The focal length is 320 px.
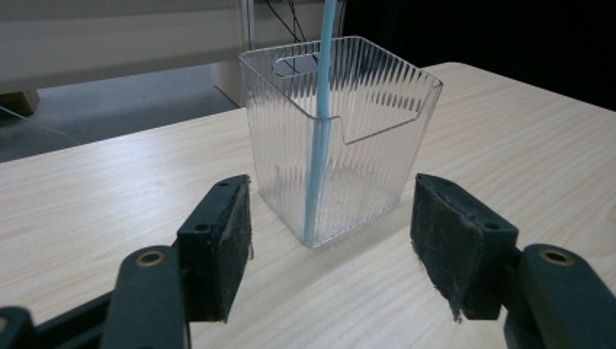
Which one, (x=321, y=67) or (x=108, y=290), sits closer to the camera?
(x=321, y=67)

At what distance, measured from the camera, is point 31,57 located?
1.074 m

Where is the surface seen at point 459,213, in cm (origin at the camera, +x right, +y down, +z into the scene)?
(3.7, 1.0, 7.6)

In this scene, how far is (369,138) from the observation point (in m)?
0.185

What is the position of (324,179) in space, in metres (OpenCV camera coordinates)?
(0.011, 0.003, 0.182)

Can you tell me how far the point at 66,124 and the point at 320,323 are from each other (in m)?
1.879

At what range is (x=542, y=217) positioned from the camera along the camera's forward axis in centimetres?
26.0

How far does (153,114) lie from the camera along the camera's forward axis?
1701 millimetres

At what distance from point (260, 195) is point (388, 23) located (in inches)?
49.56

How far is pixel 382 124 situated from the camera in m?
0.256

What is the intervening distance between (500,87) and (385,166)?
0.401 metres

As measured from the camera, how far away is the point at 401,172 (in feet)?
0.754

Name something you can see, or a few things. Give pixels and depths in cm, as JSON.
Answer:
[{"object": "container", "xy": [339, 137], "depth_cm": 16.8}, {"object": "pale blue stick", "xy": [320, 124], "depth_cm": 15.6}]

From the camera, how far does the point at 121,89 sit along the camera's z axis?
1.924 meters

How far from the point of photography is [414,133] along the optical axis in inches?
8.35

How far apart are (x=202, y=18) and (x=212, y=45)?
119mm

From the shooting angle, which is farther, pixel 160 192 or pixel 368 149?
pixel 160 192

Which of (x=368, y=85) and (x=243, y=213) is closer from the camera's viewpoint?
(x=243, y=213)
